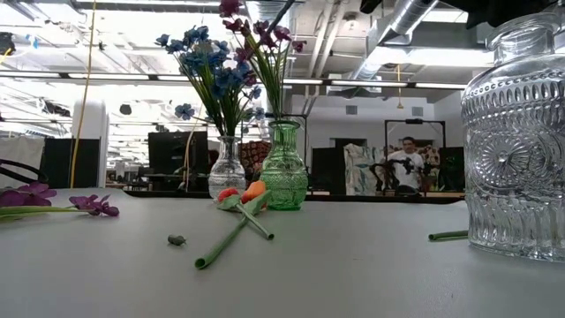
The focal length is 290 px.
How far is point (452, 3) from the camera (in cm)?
37.2
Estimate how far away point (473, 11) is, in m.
0.37
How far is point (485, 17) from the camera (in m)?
0.35
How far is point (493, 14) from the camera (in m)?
0.36
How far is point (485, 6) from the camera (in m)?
0.35
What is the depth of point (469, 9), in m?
0.37
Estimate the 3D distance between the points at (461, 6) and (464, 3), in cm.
0.9
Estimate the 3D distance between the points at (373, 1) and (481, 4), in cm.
13.2
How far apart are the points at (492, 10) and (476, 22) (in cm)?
2.0
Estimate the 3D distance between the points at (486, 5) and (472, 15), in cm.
2.0
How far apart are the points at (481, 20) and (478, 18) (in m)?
0.005
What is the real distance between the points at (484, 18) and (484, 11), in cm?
0.9
